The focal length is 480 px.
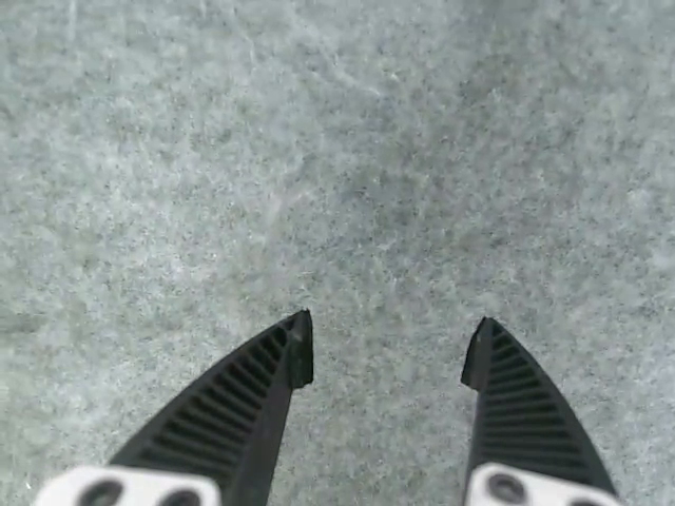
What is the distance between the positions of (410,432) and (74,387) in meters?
0.13

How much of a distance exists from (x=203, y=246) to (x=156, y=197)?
2.4 centimetres

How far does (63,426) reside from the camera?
0.602 feet

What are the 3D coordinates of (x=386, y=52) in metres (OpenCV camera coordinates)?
(0.018, -0.068, 0.165)

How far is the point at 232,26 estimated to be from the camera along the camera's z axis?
0.17 meters

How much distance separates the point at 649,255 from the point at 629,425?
0.07 m

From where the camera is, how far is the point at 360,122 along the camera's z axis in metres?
0.17

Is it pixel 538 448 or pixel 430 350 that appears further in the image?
pixel 430 350

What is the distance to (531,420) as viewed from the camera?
3.57 inches

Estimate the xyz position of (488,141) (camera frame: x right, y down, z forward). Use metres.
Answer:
(0.055, -0.038, 0.169)

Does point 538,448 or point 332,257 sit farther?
point 332,257

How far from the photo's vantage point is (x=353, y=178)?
17.1 centimetres

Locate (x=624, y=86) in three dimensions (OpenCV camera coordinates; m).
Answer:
(0.101, -0.056, 0.166)

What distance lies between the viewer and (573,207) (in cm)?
17.1

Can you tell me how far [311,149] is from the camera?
170mm

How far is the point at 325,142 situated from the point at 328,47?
0.03 m

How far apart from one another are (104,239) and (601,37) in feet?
0.62

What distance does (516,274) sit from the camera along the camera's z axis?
174mm

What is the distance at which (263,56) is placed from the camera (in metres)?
0.17

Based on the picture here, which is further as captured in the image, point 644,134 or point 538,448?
point 644,134
